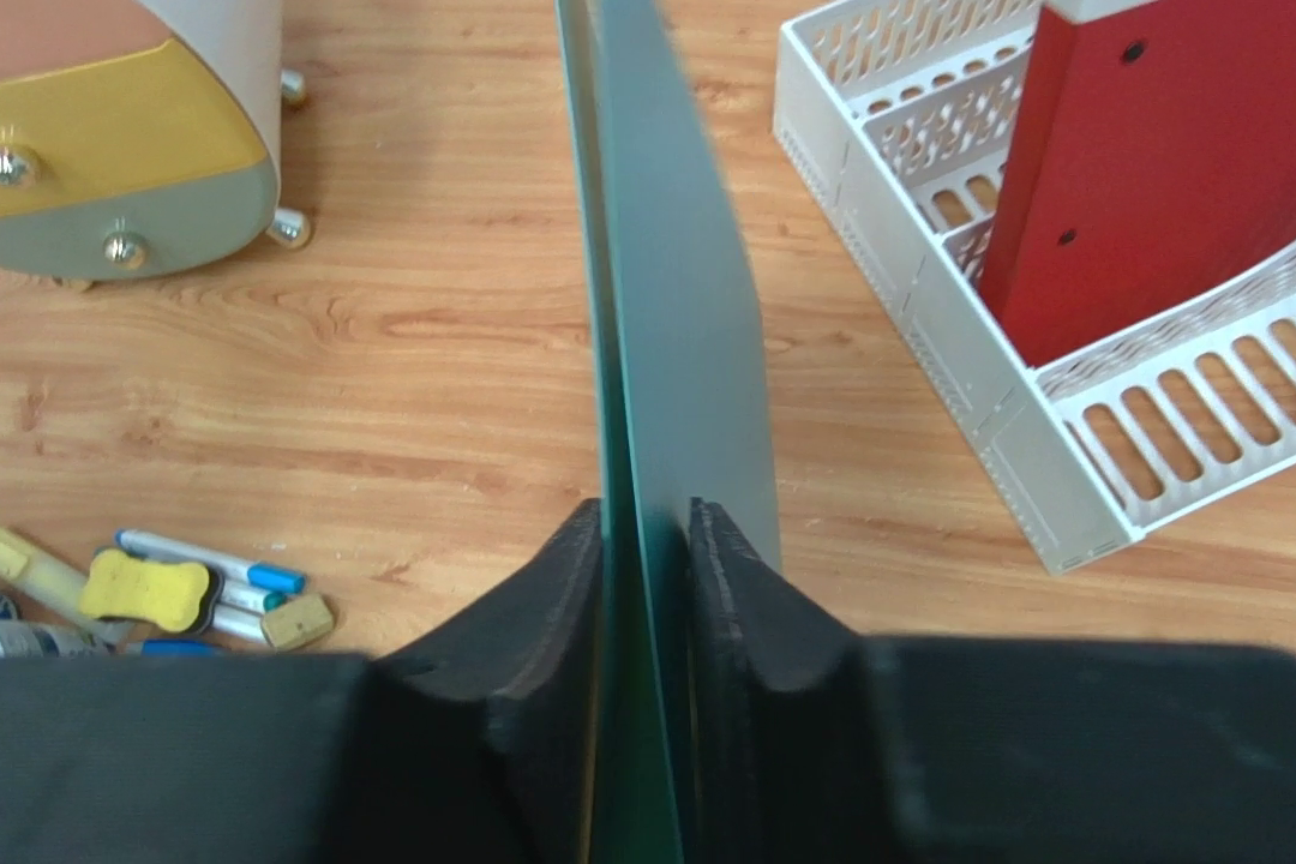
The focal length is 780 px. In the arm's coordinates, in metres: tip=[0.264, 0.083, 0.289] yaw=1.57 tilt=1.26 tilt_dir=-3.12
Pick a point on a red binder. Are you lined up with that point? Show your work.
Red binder: at (1221, 115)
Going straight down, the gripper lands at: (645, 518)
Gap right in the image ~ 0.218 m
Gap up in the image ~ 0.189 m
Image right, in the arm's axes = (cos(yaw), sin(yaw)) = (cos(1.57), sin(1.57)) = (0.001, 1.000)
Image up, in the arm's axes = (-sin(yaw), cos(yaw)) = (-1.000, 0.001)
Move = gap right * image right + gap up * image up = 0.218 * (0.001, 1.000) + 0.189 * (-1.000, 0.001) = (-0.189, 0.218) m
New position = tip + move = (0.264, 0.083) + (-0.189, 0.218) = (0.075, 0.301) m
Length of the move = sqrt((-0.189)**2 + 0.218**2) = 0.289 m
Lined up (within 0.02 m)? 0.289 >= 0.02, so no
